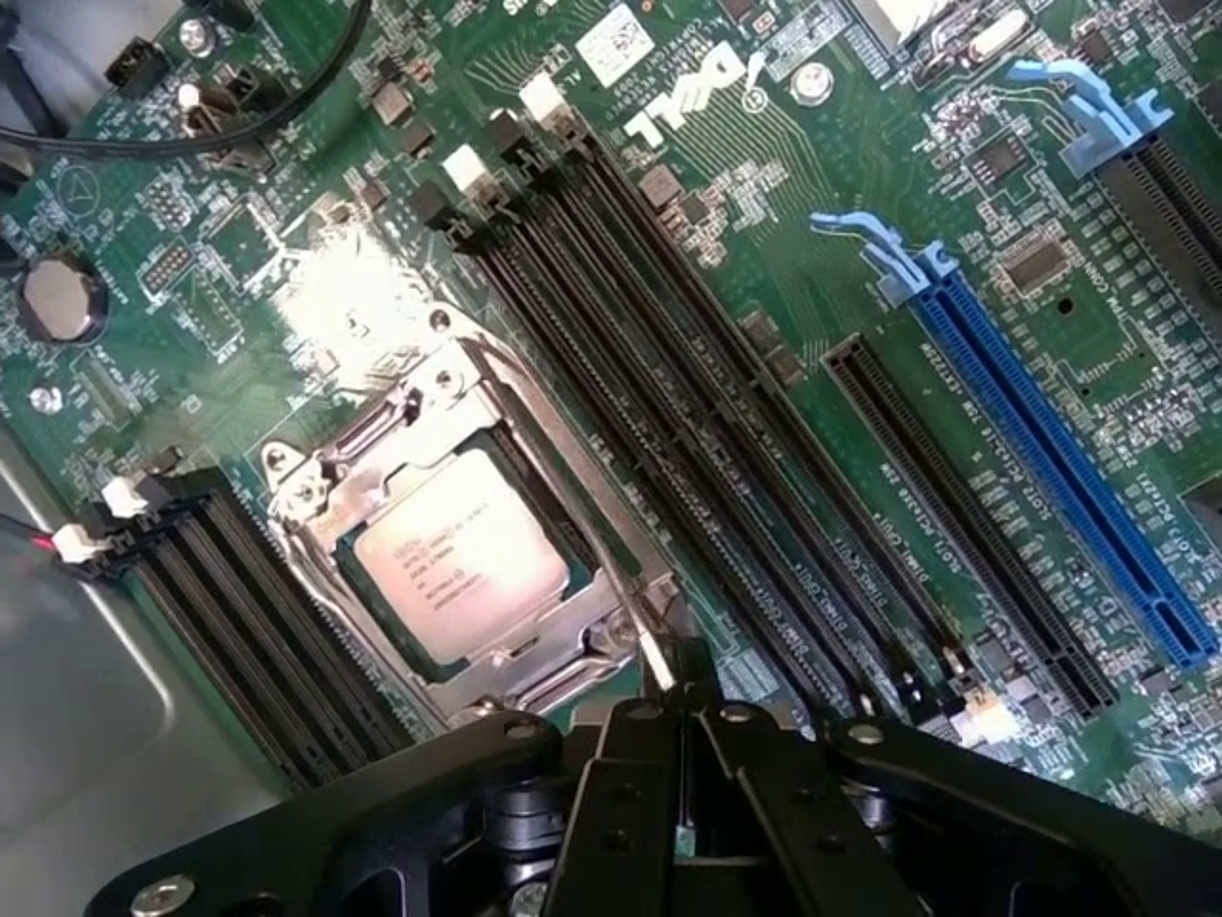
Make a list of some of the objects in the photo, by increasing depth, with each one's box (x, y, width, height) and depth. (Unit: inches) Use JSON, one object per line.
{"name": "black expansion slot", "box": [1096, 136, 126, 208], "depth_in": 5.2}
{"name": "blue expansion slot", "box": [811, 214, 407, 455], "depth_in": 5.7}
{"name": "black expansion slot", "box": [823, 336, 296, 384], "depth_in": 5.9}
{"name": "black memory slot", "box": [569, 132, 401, 544], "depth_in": 6.2}
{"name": "black memory slot", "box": [535, 170, 397, 550], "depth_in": 6.2}
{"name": "black memory slot", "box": [498, 212, 386, 501], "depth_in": 6.4}
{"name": "black memory slot", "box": [430, 214, 423, 508], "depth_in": 6.5}
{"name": "silver computer processor", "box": [355, 451, 214, 214], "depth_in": 6.8}
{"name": "green computer motherboard", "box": [0, 0, 1222, 837], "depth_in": 7.2}
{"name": "black expansion slot", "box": [84, 468, 328, 323], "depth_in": 7.6}

